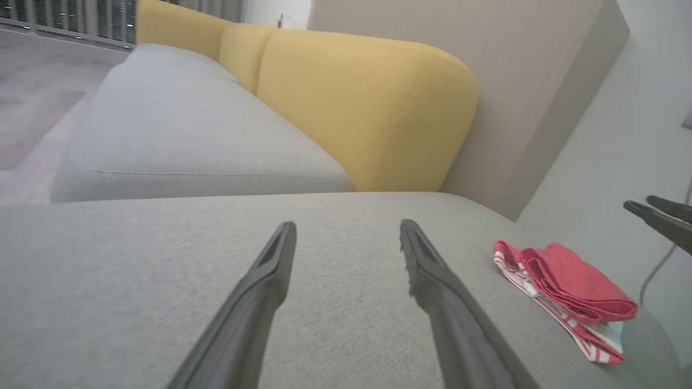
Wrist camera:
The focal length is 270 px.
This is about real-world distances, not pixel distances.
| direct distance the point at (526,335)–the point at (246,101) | 1.026 metres. |
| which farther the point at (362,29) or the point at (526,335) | The point at (362,29). |
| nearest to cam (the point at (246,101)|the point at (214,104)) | The point at (214,104). |
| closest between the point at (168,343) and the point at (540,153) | The point at (168,343). |
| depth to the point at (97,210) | 0.253 metres. |
